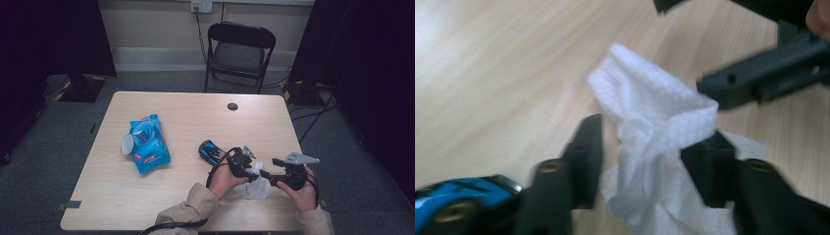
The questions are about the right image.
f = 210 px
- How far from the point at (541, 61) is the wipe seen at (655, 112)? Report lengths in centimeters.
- Roughly 9.6 cm.
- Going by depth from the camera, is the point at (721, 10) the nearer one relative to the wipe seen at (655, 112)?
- No.
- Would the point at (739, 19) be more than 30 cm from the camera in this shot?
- No.
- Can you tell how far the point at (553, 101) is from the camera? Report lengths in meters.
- Roughly 0.137 m.
